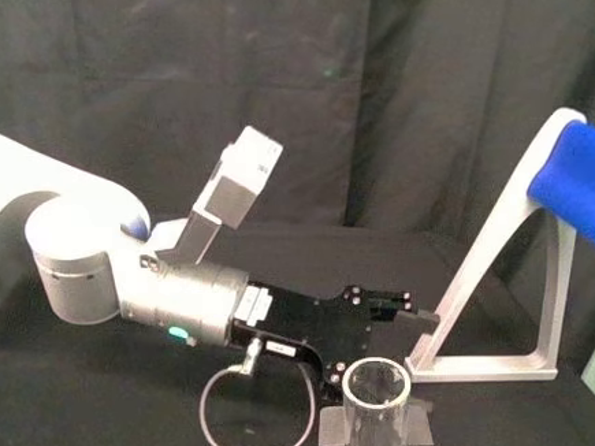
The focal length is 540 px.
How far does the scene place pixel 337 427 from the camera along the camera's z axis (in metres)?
0.164

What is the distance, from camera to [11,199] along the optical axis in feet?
1.308

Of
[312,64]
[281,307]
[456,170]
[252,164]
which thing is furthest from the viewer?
[456,170]

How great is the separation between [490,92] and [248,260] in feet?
1.379

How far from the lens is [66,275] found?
14.75 inches

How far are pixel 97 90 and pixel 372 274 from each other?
0.455m

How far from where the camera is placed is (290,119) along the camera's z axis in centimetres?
77.9

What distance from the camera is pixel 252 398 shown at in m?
0.476

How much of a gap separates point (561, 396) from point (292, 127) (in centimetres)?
49.2

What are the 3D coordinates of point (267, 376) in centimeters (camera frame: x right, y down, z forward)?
(-2.8, 14.5, 50.4)

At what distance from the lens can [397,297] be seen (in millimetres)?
417

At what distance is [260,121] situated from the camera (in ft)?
2.563

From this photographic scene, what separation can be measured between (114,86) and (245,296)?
491 millimetres

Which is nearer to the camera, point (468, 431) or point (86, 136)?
point (468, 431)

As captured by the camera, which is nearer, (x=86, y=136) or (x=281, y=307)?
(x=281, y=307)

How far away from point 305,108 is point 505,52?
290 millimetres

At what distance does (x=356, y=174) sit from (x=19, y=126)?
48.8 centimetres

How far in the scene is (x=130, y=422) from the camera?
0.439 metres

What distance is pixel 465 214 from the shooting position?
85.9 centimetres

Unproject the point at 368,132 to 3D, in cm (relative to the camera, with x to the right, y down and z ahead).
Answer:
(10.6, -13.5, 80.1)

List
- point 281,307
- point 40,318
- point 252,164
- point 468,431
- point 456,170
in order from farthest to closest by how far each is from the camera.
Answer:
point 456,170 → point 40,318 → point 468,431 → point 281,307 → point 252,164

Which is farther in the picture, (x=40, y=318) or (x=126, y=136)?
(x=126, y=136)

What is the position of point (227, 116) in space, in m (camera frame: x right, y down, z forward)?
(-0.098, -0.150, 0.779)
